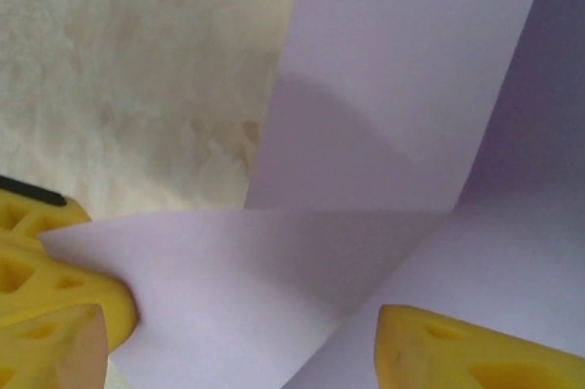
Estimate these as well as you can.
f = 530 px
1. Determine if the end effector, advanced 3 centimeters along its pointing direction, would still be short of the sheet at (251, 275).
No.
